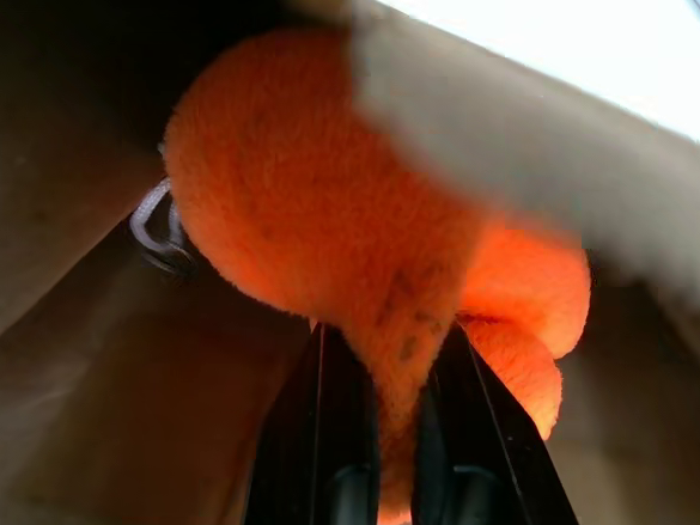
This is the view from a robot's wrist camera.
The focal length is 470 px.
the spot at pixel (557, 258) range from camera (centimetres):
9.7
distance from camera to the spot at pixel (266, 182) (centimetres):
7.4
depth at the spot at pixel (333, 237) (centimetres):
7.1
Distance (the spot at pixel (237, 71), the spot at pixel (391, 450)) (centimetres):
6.4
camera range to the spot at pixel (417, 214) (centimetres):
6.7
